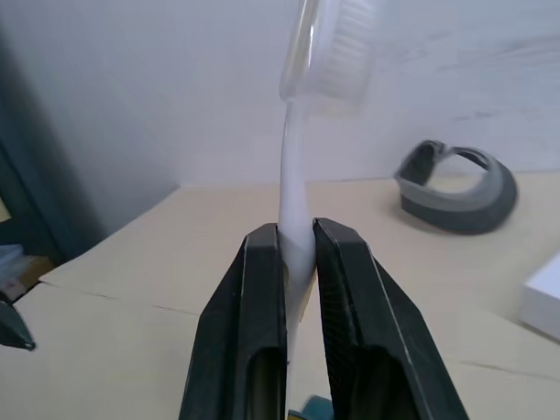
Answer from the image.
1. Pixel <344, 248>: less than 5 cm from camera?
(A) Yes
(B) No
(B) No
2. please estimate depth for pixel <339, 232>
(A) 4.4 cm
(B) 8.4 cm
(B) 8.4 cm
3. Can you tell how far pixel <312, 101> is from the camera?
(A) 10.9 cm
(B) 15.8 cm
(A) 10.9 cm
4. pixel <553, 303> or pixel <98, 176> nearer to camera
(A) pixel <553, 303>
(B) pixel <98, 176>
(A) pixel <553, 303>
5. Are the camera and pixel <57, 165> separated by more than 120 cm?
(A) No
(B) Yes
(A) No
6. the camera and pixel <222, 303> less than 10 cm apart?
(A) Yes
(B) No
(A) Yes
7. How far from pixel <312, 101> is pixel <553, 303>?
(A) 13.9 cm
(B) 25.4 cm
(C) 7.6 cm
(B) 25.4 cm
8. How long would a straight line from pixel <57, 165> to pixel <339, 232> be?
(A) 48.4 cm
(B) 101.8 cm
(B) 101.8 cm
